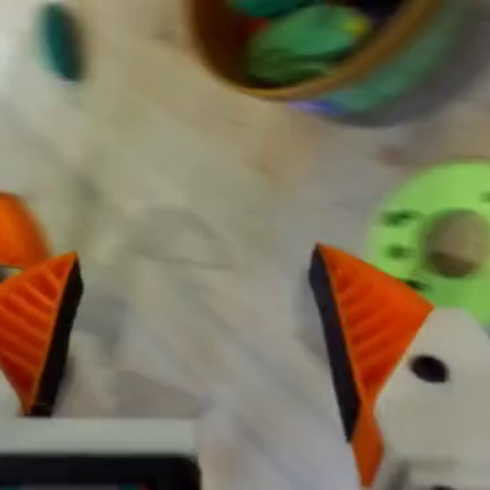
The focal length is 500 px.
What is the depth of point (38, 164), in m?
0.529
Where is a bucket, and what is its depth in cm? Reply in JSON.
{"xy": [327, 55], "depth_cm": 23.1}
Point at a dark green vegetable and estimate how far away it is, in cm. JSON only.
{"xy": [61, 40], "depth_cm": 49.0}
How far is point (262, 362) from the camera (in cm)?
34.8
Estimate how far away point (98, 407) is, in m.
0.445
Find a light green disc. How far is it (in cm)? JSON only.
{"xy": [467, 238], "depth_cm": 26.8}
